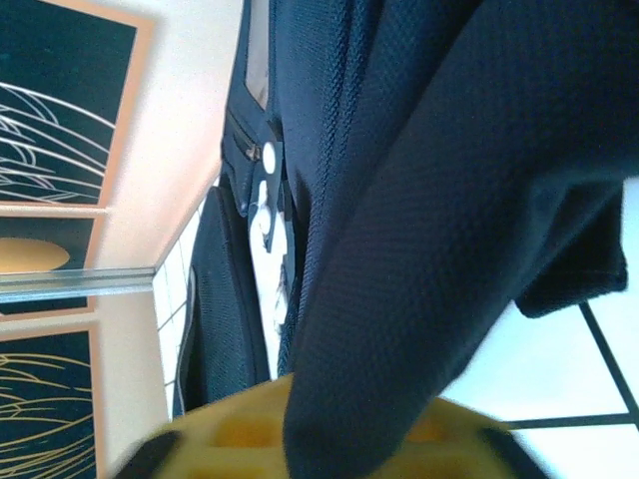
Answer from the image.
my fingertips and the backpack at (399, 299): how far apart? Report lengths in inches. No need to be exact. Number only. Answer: 2
